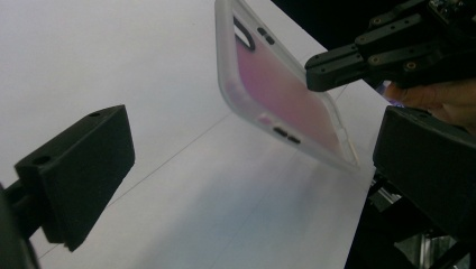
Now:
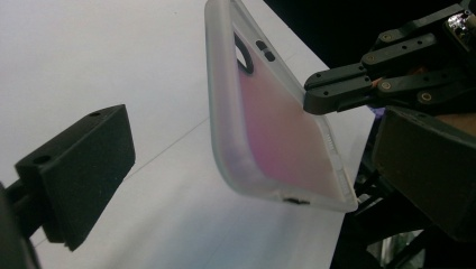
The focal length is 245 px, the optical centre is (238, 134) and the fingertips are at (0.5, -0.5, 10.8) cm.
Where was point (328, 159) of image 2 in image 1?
[334, 133]
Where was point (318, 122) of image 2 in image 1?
[324, 102]
